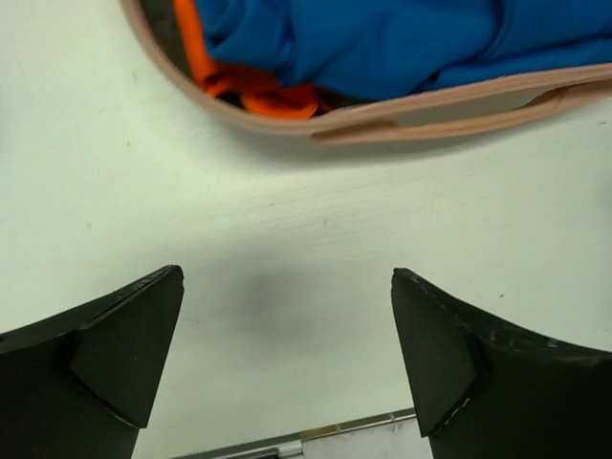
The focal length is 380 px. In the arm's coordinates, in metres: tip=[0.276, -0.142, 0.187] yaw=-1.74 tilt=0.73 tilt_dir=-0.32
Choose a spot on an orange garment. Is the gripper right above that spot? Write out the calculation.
Orange garment: at (264, 98)
Where the gripper would land: (267, 219)
Offset right in the image ≈ -0.004 m
Offset up in the image ≈ 0.083 m
Image right, in the arm's axes = (cos(yaw), sin(yaw)) = (cos(-1.74), sin(-1.74)) = (-0.168, -0.986)
Image up, in the arm's axes = (-sin(yaw), cos(yaw)) = (0.986, -0.168)
Move = offset right * image right + offset up * image up = -0.004 * (-0.168, -0.986) + 0.083 * (0.986, -0.168) = (0.083, -0.010) m
New position = tip + move = (0.276, -0.142) + (0.083, -0.010) = (0.359, -0.152) m
Distance to move = sqrt(0.083^2 + (-0.010)^2) = 0.084 m
Lined up (within 0.02 m)? 0.084 >= 0.02, so no
